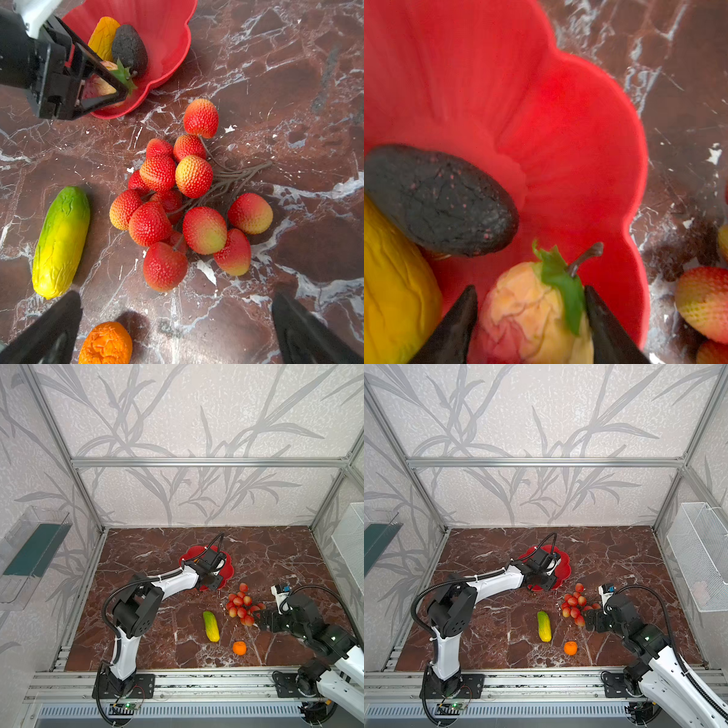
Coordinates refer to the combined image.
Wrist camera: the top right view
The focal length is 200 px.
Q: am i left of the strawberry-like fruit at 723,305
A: Yes
